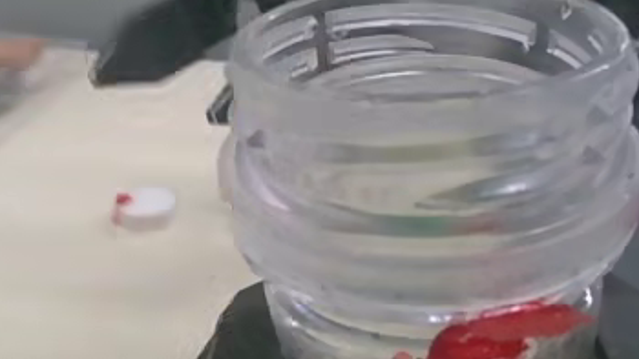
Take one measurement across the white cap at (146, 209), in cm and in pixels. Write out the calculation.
Actual size ≈ 3.7 cm
Opposite edges: (112, 209), (174, 209)
Apparent size = 174 - 112 = 62 px
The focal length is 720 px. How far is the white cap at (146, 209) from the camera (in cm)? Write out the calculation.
Distance from the camera = focal length × actual size / apparent size = 720 × 3.7 / 62 = 43.0 cm
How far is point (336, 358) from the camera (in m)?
0.06
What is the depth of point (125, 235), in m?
0.42
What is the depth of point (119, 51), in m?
0.26
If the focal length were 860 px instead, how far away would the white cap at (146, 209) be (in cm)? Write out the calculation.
Distance from the camera = focal length × actual size / apparent size = 860 × 3.7 / 62 = 51.3 cm
